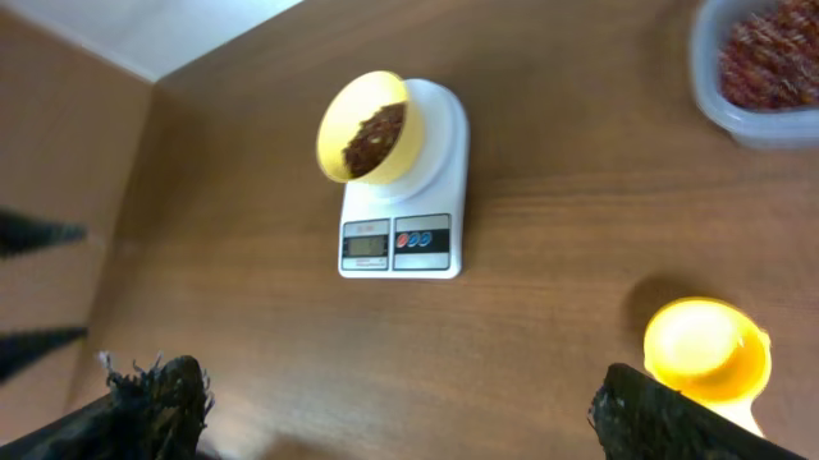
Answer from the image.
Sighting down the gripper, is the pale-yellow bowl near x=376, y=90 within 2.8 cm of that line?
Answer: No
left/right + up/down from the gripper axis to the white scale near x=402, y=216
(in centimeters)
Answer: Left 0.6 cm, down 9.9 cm
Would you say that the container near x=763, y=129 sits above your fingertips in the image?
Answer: Yes
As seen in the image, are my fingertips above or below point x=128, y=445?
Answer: Above
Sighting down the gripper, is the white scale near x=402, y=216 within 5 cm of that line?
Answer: No
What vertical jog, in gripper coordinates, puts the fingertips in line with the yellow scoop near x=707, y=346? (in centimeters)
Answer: Down 11.4 cm
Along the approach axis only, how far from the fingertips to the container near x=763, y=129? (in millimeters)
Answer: 173 mm
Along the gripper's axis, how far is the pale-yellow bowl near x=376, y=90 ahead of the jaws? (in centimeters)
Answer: 39.4 cm
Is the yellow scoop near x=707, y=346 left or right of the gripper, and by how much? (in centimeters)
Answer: Right 19.9 cm
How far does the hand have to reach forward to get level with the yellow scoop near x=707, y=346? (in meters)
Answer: 0.146 m
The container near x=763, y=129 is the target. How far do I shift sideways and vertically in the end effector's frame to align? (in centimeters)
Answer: Right 20.8 cm, up 2.4 cm
